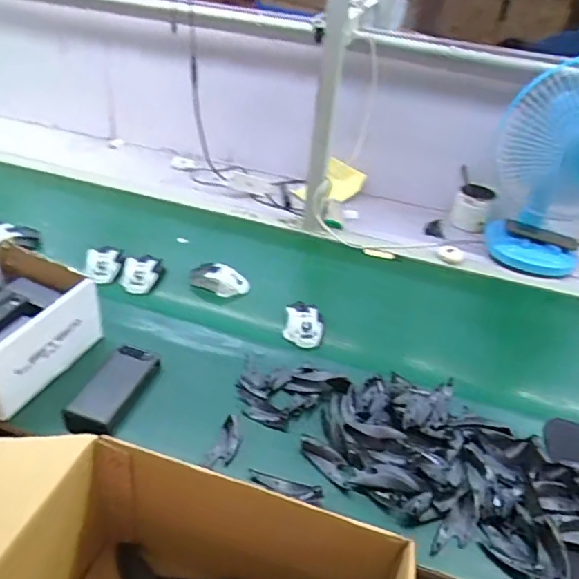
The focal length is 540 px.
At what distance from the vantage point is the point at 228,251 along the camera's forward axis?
1.186 meters

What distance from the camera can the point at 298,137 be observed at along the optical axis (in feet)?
4.614

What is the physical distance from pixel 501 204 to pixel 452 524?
878mm

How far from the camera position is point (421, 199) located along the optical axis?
1496mm

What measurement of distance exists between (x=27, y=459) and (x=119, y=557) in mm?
182

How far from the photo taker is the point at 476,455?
752mm

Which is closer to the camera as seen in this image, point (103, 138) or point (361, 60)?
point (361, 60)

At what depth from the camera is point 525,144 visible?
1166 mm

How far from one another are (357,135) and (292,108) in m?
0.182

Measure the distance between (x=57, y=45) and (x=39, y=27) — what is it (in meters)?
0.058

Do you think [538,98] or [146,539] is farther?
[538,98]

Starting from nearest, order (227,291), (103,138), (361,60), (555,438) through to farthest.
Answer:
(555,438), (227,291), (361,60), (103,138)

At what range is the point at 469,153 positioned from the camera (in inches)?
54.98

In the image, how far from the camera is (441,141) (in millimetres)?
1382

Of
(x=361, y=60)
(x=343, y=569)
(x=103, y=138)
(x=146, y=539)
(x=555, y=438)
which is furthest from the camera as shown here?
(x=103, y=138)

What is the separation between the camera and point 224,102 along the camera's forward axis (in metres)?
1.373

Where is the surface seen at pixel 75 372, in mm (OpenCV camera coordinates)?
(-353, 136, 890)

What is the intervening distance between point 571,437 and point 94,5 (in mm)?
1334

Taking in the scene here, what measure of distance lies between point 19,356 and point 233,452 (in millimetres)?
320

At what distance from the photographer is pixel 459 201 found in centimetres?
138.5

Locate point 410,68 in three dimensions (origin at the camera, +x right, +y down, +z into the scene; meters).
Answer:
(0.303, -0.554, 1.348)

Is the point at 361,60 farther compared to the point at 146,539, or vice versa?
the point at 361,60

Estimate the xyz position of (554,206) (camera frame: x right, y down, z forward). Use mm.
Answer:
(595, -187, 1211)
